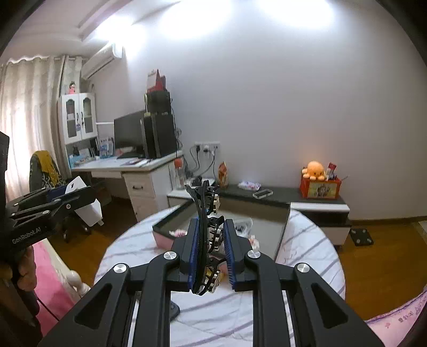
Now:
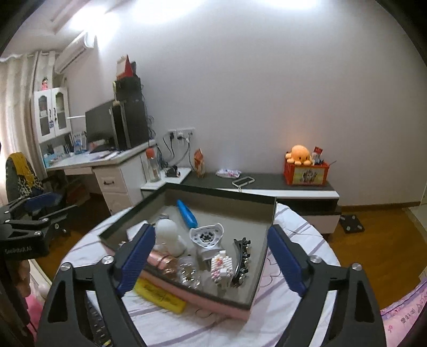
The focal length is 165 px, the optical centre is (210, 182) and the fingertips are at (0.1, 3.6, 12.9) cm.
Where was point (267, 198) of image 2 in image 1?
[283, 205]
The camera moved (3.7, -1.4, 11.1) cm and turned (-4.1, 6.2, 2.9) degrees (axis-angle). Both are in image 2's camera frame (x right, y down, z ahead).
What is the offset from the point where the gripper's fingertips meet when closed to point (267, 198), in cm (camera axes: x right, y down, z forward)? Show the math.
Same point in image 1: (283, 205)
Lens distortion: too large to triangulate
Depth by eye ≈ 32.6 cm
Right of the camera ≈ 11.9 cm
Down from the camera ≈ 3.2 cm
Offset = (right, down, depth) - fingertips = (11.9, 3.2, 32.6) - (0.1, 3.6, 12.9) = (11.8, -0.4, 19.7) cm
Is that point where the fingertips would close? no
